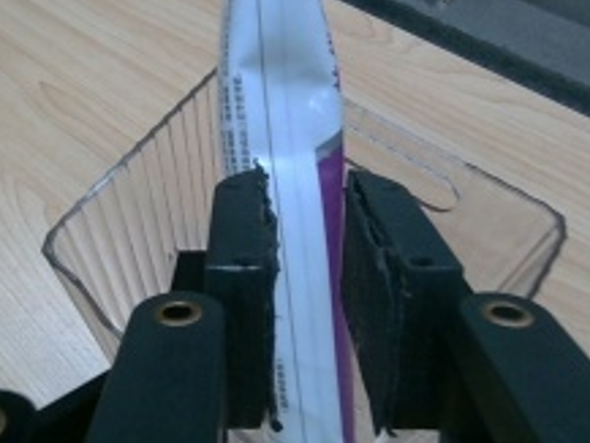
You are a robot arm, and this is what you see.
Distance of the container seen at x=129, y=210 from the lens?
about 17.3 centimeters
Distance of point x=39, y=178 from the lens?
about 29.2 centimeters
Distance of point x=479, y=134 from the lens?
about 33.6 centimeters
